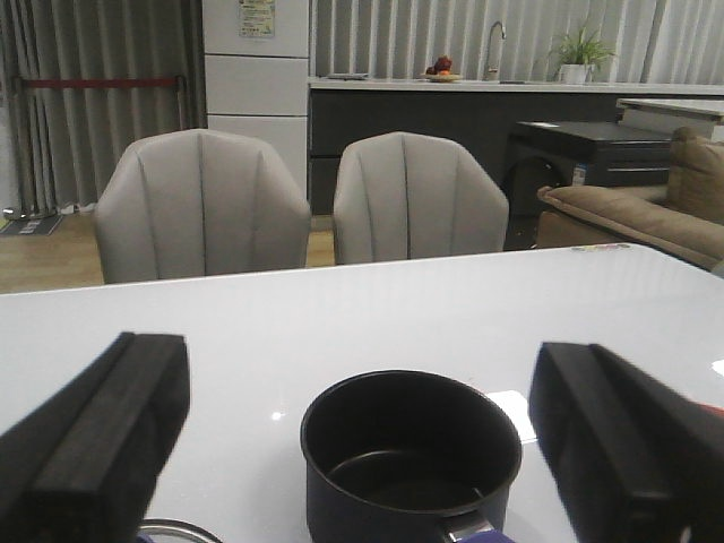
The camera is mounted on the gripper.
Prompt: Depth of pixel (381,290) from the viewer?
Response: Depth: 901 millimeters.

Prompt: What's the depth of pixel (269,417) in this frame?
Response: Somewhere near 577 millimeters.

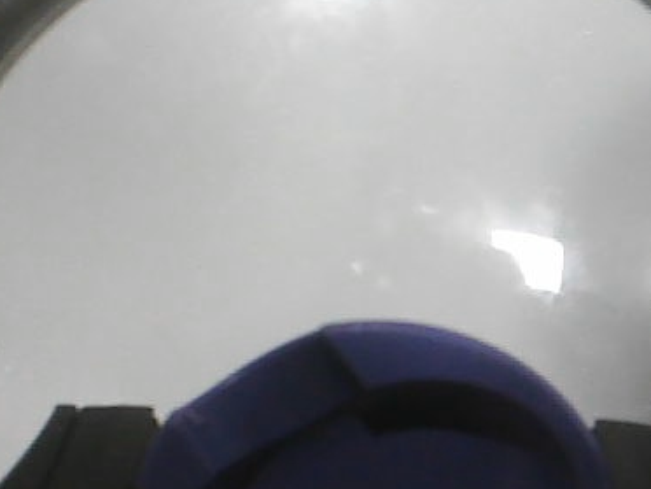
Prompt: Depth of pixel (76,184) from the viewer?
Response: Depth: 310 millimeters.

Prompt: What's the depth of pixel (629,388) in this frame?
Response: Somewhere near 303 millimeters.

